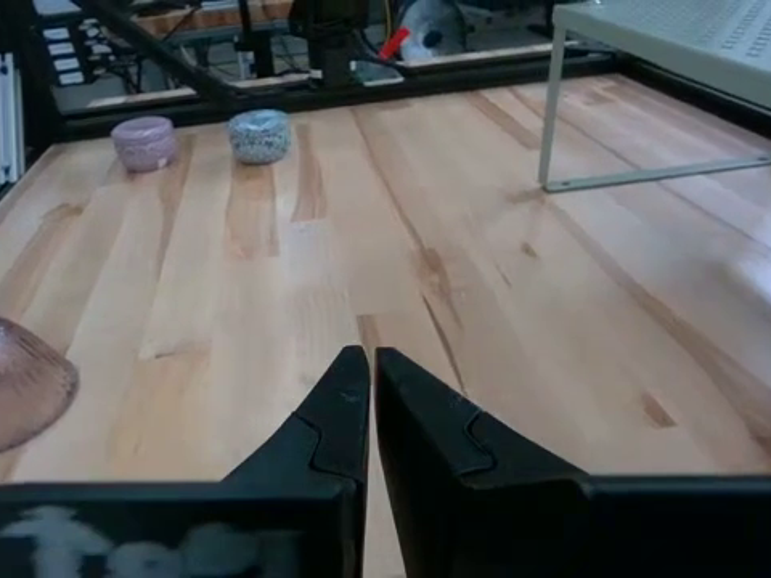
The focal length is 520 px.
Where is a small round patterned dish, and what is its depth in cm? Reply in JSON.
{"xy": [259, 127], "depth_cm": 50.5}
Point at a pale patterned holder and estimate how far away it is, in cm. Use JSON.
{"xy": [5, 379], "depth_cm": 25.8}
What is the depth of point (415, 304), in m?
0.323
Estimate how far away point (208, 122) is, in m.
0.644
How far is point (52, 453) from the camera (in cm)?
25.5
